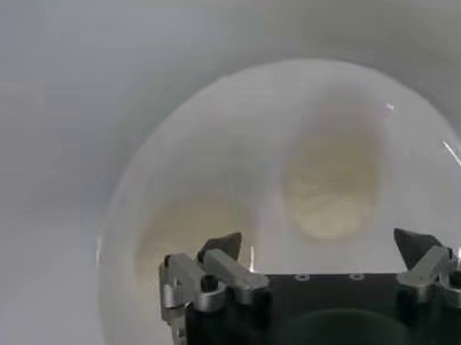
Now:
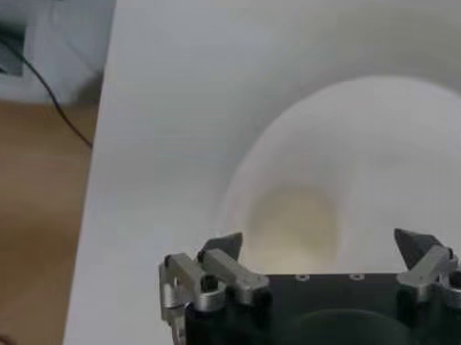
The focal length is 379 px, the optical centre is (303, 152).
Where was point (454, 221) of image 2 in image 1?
[394, 220]
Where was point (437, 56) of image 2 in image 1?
[363, 31]
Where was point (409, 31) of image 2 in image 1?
[329, 3]
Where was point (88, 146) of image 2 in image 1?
hidden
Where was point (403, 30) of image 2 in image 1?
[321, 2]
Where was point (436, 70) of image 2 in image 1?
[363, 47]
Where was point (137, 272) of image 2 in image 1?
[5, 312]
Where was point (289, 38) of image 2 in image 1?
[182, 16]
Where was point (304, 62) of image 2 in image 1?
[203, 44]
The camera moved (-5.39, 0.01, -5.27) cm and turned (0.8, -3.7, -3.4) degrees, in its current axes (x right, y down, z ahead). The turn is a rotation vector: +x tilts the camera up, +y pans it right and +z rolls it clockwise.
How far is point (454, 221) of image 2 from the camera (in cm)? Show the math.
In image 1: (394, 220)
Lens distortion: small
Without the rotation = (394, 220) rotated by (-0.8, 3.7, 3.4) degrees = (416, 233)
Shift in x = 416 - 454 = -38 px
Pixels from centre = 416 - 303 = 113 px
Depth = (focal length * move right - pixels from centre * move ahead) / shift = (379 * (-5.39) - 113 * (-5.27)) / (-38) = (-2042.81 - (-595.51)) / (-38) = -1447.3 / (-38) = 38.1 cm
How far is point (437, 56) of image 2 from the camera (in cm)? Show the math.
In image 1: (363, 31)
Lens distortion: small
Without the rotation = (363, 31) rotated by (-0.8, 3.7, 3.4) degrees = (395, 40)
Shift in x = 395 - 437 = -42 px
Pixels from centre = 395 - 303 = 92 px
Depth = (focal length * move right - pixels from centre * move ahead) / shift = (379 * (-5.39) - 92 * (-5.27)) / (-42) = (-2042.81 - (-484.84)) / (-42) = -1557.97 / (-42) = 37.1 cm
